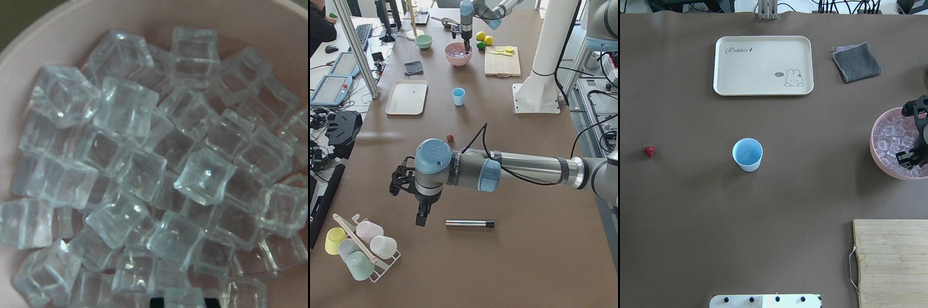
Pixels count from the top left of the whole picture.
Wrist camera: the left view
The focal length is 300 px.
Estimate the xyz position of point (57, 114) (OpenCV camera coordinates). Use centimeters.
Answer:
(-4.5, -1.9, 14.0)

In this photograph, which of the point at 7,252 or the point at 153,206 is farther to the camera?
the point at 153,206

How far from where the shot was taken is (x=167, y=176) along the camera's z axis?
0.164 meters

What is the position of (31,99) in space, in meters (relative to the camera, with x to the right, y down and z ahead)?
(-0.057, -0.025, 0.138)

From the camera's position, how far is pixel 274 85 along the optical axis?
0.536 feet

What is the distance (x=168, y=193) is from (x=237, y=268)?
0.064 metres

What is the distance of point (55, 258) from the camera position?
15.1 cm

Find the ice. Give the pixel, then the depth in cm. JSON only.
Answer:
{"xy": [126, 106], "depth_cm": 14.6}

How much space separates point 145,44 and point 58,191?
85 mm

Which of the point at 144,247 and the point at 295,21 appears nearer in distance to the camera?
the point at 295,21

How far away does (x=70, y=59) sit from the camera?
141 millimetres

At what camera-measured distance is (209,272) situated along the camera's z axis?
17.2 cm

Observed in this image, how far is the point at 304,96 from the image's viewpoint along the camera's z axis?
0.160 meters

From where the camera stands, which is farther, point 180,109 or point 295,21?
point 180,109

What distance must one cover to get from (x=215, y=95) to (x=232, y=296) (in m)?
0.117

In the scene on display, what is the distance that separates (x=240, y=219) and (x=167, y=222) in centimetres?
4.2

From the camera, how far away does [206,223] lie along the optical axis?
6.71 inches

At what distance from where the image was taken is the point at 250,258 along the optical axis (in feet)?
0.581
